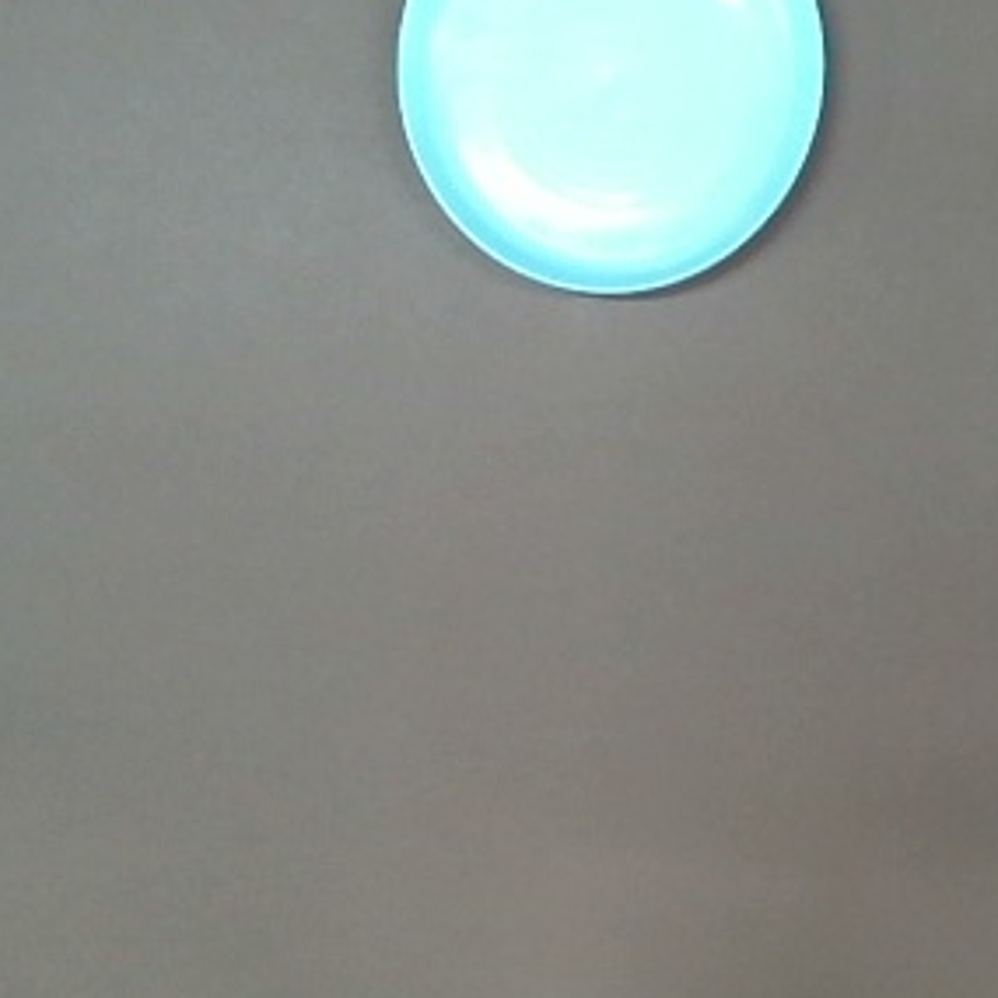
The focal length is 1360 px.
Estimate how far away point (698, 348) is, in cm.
62.0
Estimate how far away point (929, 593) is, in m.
0.635
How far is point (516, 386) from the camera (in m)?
0.630
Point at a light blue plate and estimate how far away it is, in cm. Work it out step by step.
Location: (607, 54)
Edge pixels: (400, 66), (824, 66)
Size in pixels = 824 - 400 = 424 px
Real size ~ 18.4 cm
Depth = focal length * real size / size in pixels = 1360 * 18.4 / 424 = 59.0 cm
